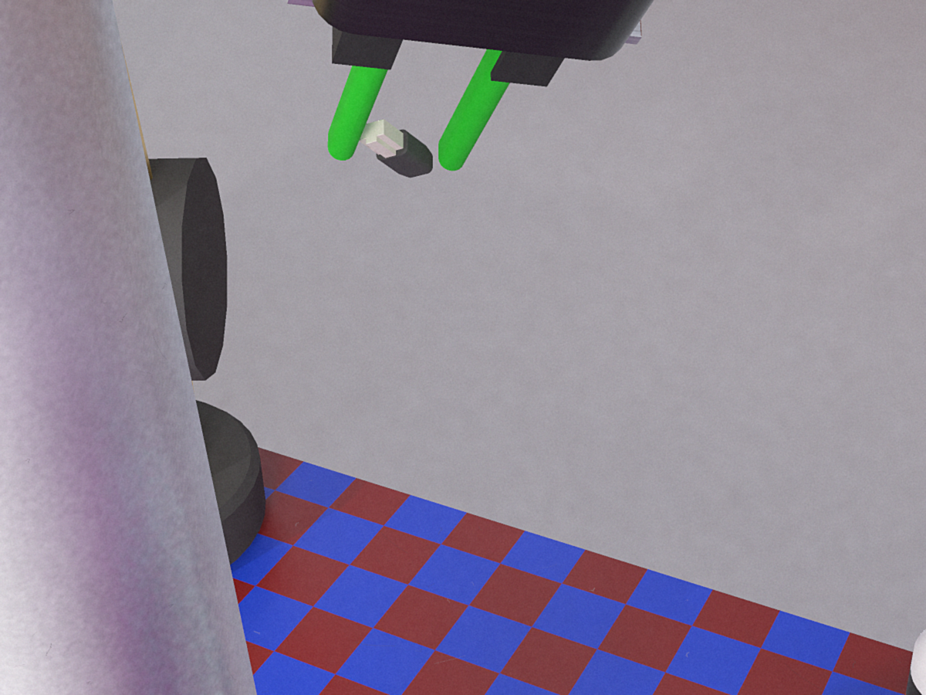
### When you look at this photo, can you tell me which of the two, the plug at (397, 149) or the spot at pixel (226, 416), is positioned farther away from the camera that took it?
the spot at pixel (226, 416)

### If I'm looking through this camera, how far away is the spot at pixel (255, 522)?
28.9in

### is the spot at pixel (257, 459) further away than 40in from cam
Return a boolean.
false

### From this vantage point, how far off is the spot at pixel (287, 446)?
78.3in

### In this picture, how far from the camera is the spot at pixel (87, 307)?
5.8in

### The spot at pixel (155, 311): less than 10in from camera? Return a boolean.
true

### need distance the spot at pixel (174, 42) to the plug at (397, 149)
106.1in

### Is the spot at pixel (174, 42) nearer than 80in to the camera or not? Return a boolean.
false

